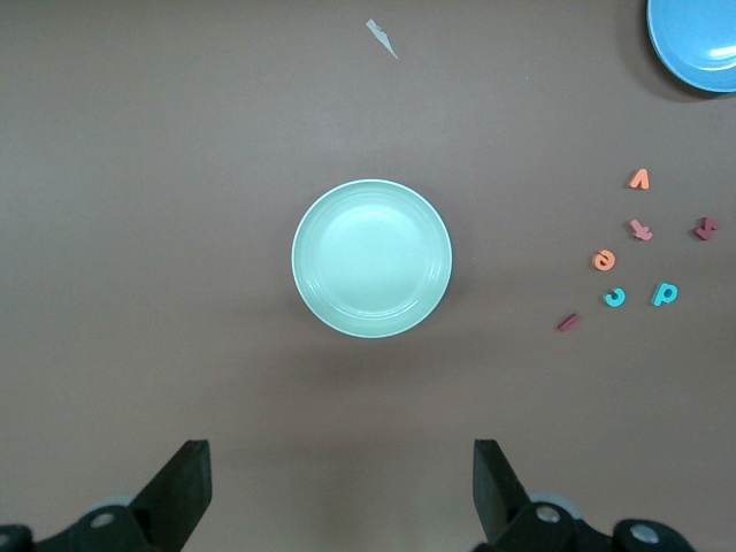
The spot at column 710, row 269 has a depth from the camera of 575 mm.
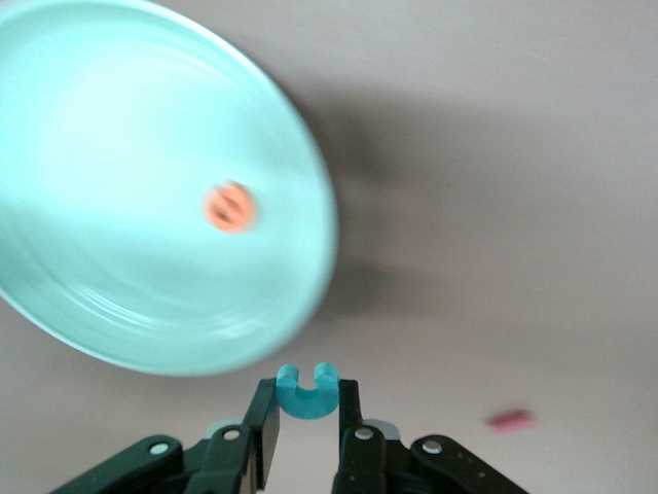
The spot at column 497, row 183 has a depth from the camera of 209 mm.
